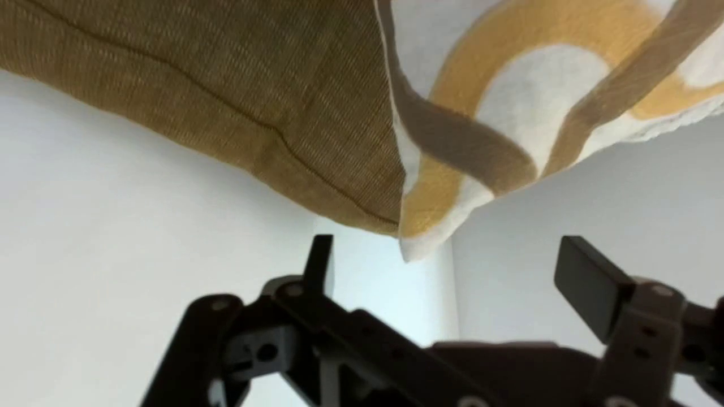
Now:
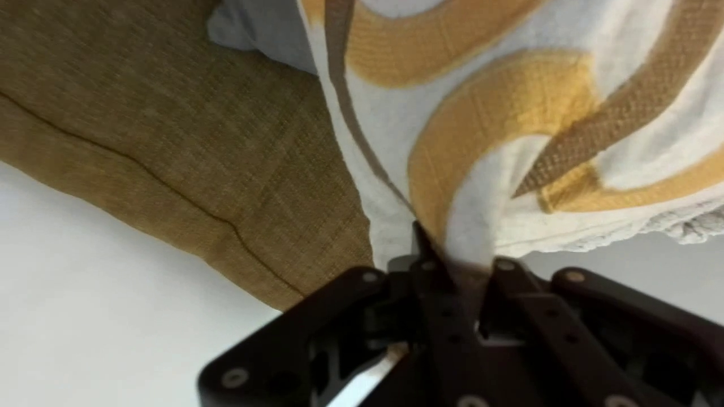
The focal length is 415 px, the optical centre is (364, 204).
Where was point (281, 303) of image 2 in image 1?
[329, 208]
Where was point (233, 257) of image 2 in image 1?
[280, 165]
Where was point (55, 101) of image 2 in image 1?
[82, 1]
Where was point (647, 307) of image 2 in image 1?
on the gripper
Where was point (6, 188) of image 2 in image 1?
[45, 108]
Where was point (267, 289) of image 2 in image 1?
[315, 196]
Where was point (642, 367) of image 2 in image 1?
on the gripper
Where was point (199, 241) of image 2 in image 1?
[245, 151]
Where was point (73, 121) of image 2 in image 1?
[104, 24]
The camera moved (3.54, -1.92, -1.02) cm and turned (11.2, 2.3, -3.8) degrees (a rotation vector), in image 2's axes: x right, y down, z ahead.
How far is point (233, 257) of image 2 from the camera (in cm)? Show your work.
Same point in image 1: (280, 165)
Lens distortion: small
Corrected for the turn = (280, 165) rotated by (-11.2, -2.3, 3.8) degrees = (263, 240)
Shift in x = 263 - 233 = 30 px
Pixels from centre = 263 - 364 = -101 px
Depth = (focal length * move right - pixels from centre * move ahead) / shift = (415 * 3.54 - (-101) * (-1.02)) / 30 = (1469.1 - 103.02) / 30 = 1366.08 / 30 = 45.5 cm
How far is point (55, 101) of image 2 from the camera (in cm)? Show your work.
Same point in image 1: (82, 1)
Lens distortion: small
Corrected for the turn = (82, 1) rotated by (-11.2, -2.3, 3.8) degrees = (91, 73)
Shift in x = 91 - 55 = 36 px
Pixels from centre = 91 - 364 = -273 px
Depth = (focal length * move right - pixels from centre * move ahead) / shift = (415 * 3.54 - (-273) * (-1.02)) / 36 = (1469.1 - 278.46) / 36 = 1190.64 / 36 = 33.1 cm
